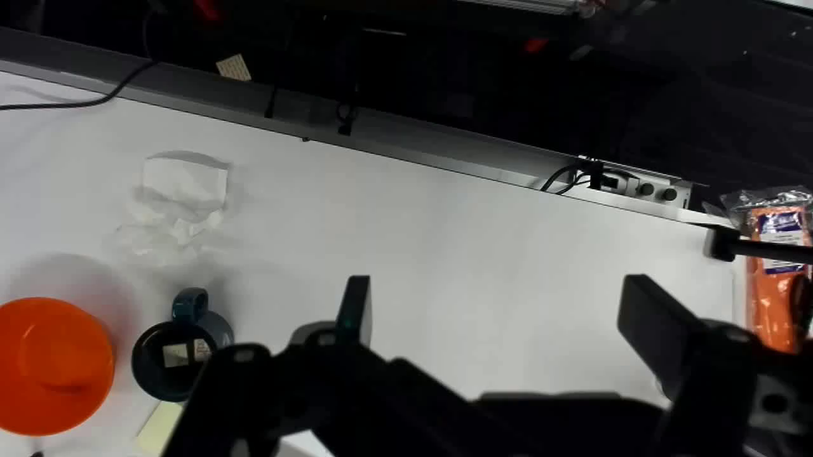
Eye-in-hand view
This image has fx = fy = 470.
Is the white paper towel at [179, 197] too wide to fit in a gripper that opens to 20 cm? no
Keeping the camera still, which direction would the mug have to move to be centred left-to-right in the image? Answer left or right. right
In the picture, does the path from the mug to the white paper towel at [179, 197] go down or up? up
